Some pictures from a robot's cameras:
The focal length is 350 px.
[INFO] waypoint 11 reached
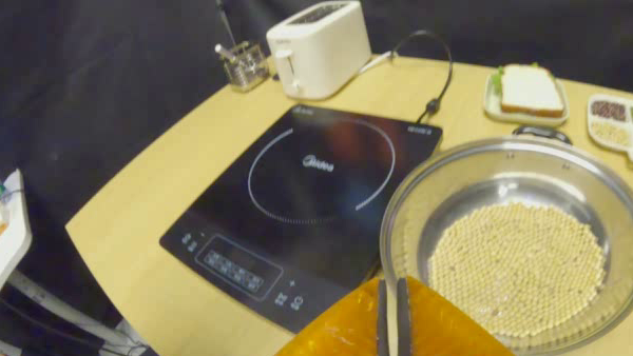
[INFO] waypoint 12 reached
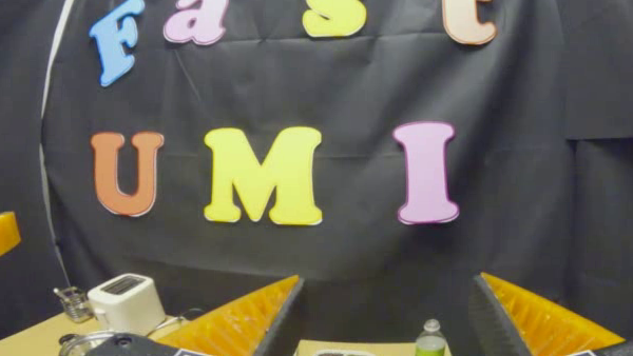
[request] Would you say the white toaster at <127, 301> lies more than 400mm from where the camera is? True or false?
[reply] True
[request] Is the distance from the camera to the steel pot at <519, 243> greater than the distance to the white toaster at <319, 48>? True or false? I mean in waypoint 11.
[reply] False
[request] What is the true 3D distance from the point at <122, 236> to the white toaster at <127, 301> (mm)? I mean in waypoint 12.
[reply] 345mm
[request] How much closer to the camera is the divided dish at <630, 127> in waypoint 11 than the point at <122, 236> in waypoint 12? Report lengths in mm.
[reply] 667mm
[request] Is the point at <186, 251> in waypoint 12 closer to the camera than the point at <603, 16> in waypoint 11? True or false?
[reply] False
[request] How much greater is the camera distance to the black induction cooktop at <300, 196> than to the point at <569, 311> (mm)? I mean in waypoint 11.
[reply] 168mm
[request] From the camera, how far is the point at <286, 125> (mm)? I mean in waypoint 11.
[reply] 512mm
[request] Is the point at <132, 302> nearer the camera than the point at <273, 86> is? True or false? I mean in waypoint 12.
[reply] True
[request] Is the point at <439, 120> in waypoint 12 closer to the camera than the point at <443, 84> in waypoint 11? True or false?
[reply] False
